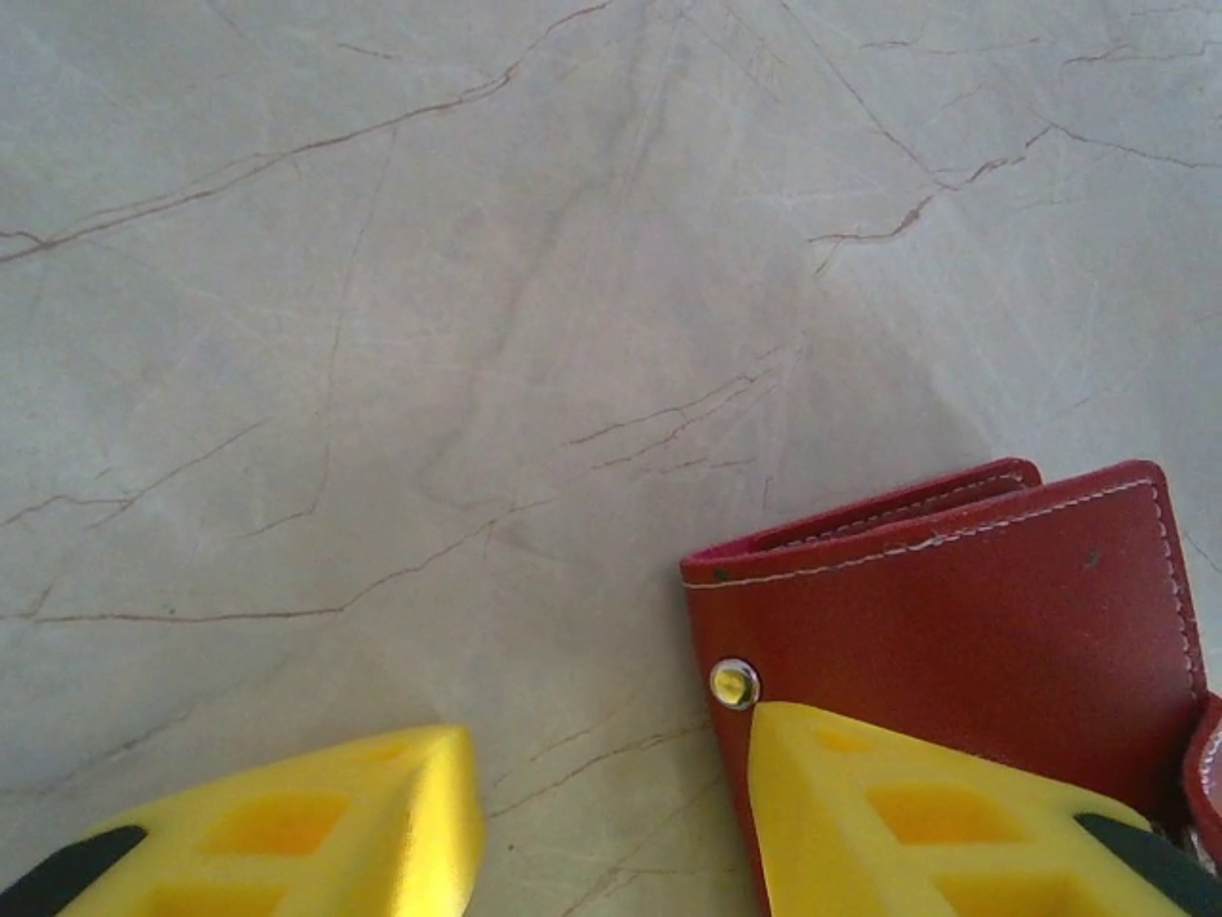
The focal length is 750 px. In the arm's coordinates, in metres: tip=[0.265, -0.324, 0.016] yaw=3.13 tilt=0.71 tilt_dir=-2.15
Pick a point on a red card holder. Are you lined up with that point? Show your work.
Red card holder: at (990, 612)
Going straight down, the gripper lands at: (603, 743)
Error right in the picture: about 0.043 m
Error up in the picture: about 0.015 m
Picture right, in the arm's axes = (cos(yaw), sin(yaw)) = (cos(3.13), sin(3.13)) = (-1.000, 0.012)
Picture up, in the arm's axes = (-sin(yaw), cos(yaw)) = (-0.012, -1.000)
Move = error right * picture right + error up * picture up = 0.043 * (-1.000, 0.012) + 0.015 * (-0.012, -1.000) = (-0.043, -0.014) m
Target = tip + move = (0.265, -0.324) + (-0.043, -0.014) = (0.222, -0.338) m
Distance to move = sqrt((-0.043)^2 + (-0.014)^2) = 0.045 m
Lined up (within 0.02 m)? 0.045 >= 0.02, so no
